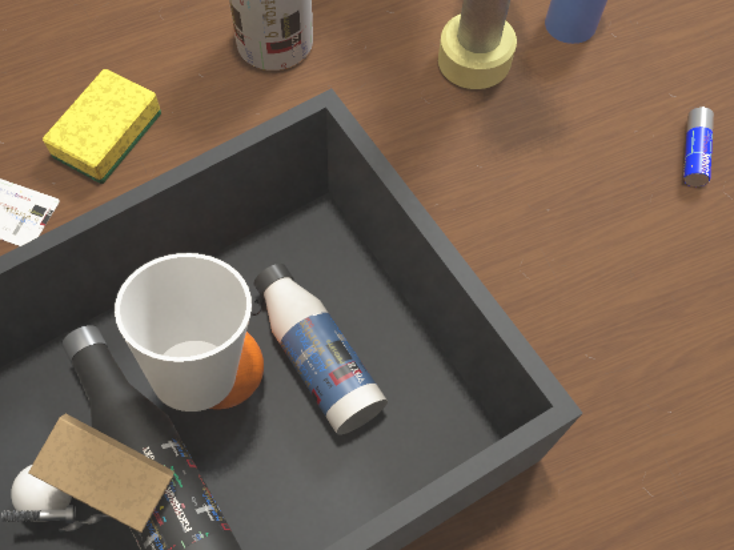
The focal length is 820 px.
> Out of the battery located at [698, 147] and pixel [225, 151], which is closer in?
It looks like pixel [225, 151] is nearer.
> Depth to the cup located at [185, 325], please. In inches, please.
The depth is 22.4 inches.
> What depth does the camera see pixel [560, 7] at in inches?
30.7 inches or so.
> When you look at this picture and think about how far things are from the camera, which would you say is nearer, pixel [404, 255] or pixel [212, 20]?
Closer: pixel [404, 255]
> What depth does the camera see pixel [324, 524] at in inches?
It's 23.4 inches away.
